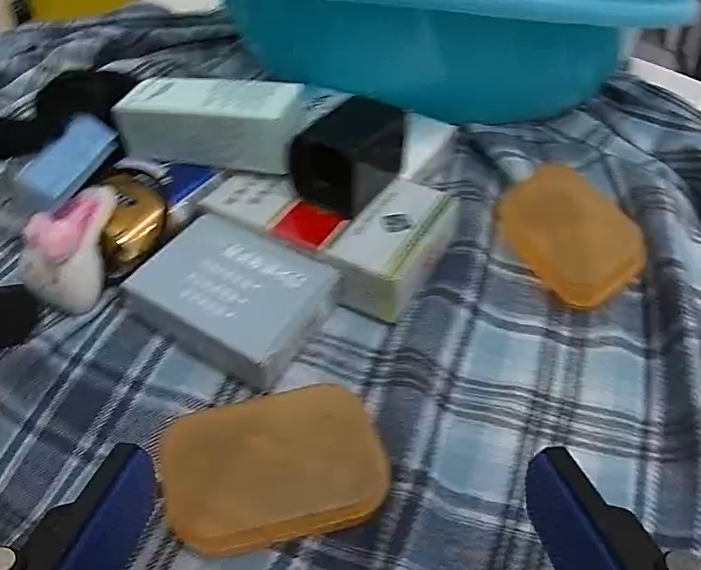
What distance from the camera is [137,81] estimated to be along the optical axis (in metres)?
0.23

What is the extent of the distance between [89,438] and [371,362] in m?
0.10

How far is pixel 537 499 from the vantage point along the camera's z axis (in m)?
0.10

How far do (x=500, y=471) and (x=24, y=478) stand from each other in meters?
0.15

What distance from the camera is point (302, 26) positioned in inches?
9.40

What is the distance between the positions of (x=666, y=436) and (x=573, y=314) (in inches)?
2.38

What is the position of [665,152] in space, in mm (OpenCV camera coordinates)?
(179, -77, 262)

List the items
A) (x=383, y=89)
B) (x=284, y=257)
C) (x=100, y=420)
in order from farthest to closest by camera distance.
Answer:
(x=383, y=89)
(x=284, y=257)
(x=100, y=420)

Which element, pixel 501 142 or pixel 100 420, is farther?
pixel 501 142

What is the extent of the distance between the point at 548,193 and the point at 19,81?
14.14 inches

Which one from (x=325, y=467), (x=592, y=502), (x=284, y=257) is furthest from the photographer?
(x=284, y=257)

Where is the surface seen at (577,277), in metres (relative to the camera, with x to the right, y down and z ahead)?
(0.086, -0.003, 0.191)

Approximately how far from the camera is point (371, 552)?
0.13m

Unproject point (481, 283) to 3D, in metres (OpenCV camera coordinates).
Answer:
(0.051, -0.001, 0.204)

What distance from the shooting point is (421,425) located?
0.16 metres

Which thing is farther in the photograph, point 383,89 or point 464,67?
point 383,89

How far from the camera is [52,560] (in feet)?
0.21

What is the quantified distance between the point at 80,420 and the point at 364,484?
3.93 inches

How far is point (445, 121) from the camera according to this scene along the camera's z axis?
0.903 feet

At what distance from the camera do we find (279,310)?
0.17m

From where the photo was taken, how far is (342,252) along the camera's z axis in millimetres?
186

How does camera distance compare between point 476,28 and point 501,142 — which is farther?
point 501,142

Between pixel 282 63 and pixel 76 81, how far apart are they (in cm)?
11.3
